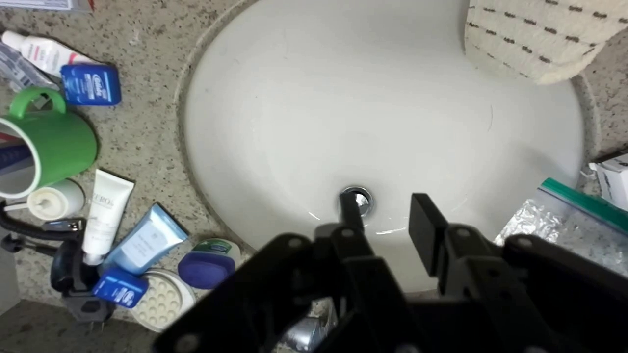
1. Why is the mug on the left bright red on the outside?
The mug is actually green on the outside, not red.
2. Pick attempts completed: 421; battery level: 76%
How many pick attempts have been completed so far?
So far, 421 pick attempts have been completed.
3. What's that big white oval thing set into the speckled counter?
A sink
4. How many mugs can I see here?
One
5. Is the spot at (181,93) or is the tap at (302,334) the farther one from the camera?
tap at (302,334)
